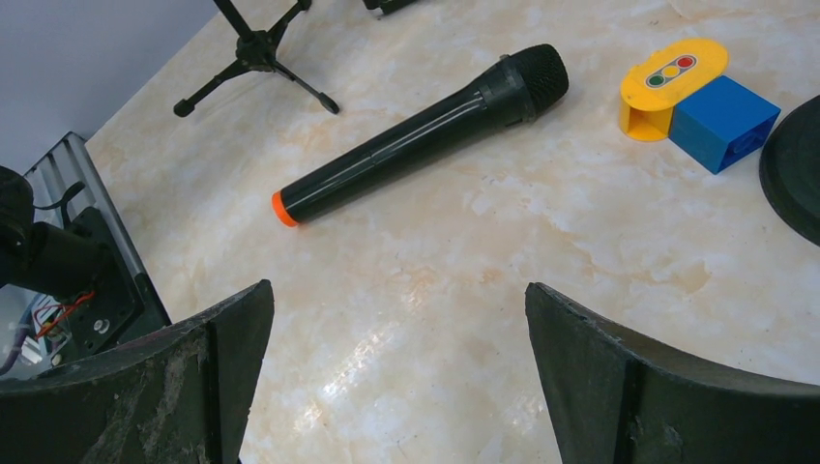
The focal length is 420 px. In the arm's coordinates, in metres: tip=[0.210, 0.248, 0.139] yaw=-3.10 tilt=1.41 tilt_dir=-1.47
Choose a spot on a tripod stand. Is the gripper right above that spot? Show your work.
Tripod stand: pixel (257, 43)
Where the gripper would land: (480, 369)
Offset right in the image: about -0.186 m
Offset up in the image: about 0.326 m
Image right, in the arm's axes = (cos(yaw), sin(yaw)) = (cos(-3.10), sin(-3.10)) = (-0.999, -0.042)
Image up, in the arm's axes = (-sin(yaw), cos(yaw)) = (0.042, -0.999)
Move = offset right * image right + offset up * image up = -0.186 * (-0.999, -0.042) + 0.326 * (0.042, -0.999) = (0.200, -0.318) m
Target = tip + move = (0.210, 0.248) + (0.200, -0.318) = (0.410, -0.070) m
Length of the move = sqrt(0.200^2 + (-0.318)^2) = 0.376 m
Lined up (within 0.02 m)? 0.376 >= 0.02, so no
